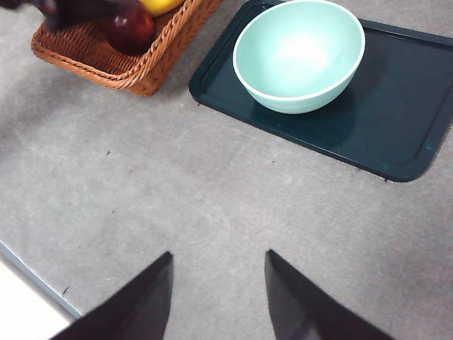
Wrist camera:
If you swept your gaze across the photo from one side edge to the other, which edge, right or left, should you start from to reach the plum located at 130,29 as late as possible?
right

If the robot's leftward approach in the camera view was meant to end in line with the plum located at 130,29, which error did it make, overshot or stopped short?
stopped short

